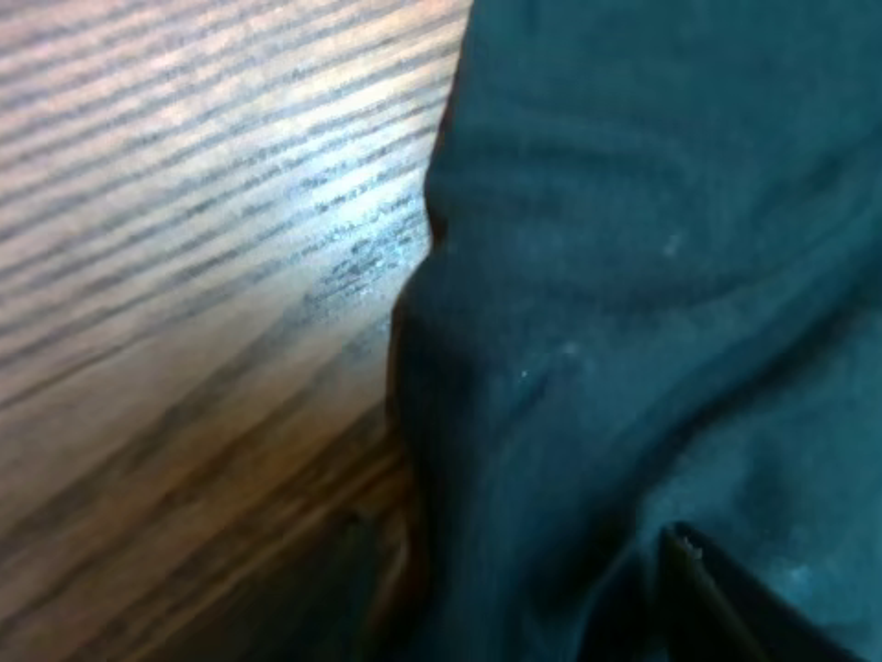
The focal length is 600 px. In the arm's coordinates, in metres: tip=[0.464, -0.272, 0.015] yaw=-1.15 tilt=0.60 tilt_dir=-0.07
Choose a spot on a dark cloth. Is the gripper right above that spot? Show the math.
Dark cloth: pixel (752, 311)
Going straight down, the gripper lands at: (494, 524)
Error right in the picture ≈ 0.060 m
Error up in the picture ≈ 0.041 m
Picture right, in the arm's axes = (cos(yaw), sin(yaw)) = (cos(-1.15), sin(-1.15)) = (0.408, -0.913)
Picture up, in the arm's axes = (-sin(yaw), cos(yaw)) = (0.913, 0.408)
Move = error right · picture right + error up · picture up = 0.060 · (0.408, -0.913) + 0.041 · (0.913, 0.408) = (0.062, -0.038) m
New position = tip + move = (0.464, -0.272) + (0.062, -0.038) = (0.526, -0.310) m
Length of the move = √(0.062² + (-0.038)²) = 0.073 m
Lined up (within 0.02 m)? 0.073 ≥ 0.02, so no
